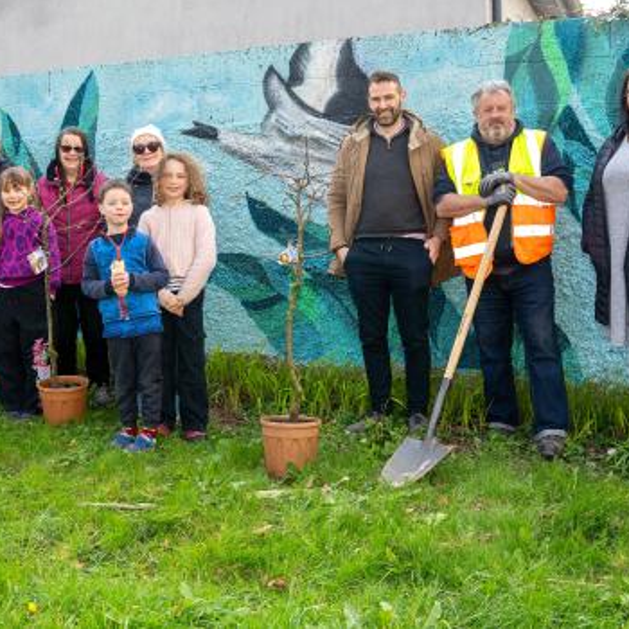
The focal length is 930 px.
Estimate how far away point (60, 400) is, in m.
5.184
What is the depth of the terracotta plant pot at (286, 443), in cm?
423.0
